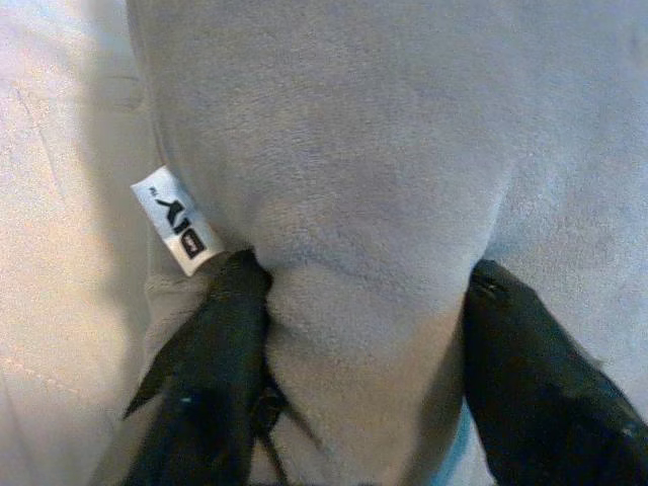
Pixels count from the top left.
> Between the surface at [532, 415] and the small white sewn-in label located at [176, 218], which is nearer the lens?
surface at [532, 415]
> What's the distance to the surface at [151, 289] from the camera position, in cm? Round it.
12
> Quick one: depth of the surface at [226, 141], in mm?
80
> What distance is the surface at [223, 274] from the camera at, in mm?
84
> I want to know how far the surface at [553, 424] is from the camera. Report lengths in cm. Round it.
6
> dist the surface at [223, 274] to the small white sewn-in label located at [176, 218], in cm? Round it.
3
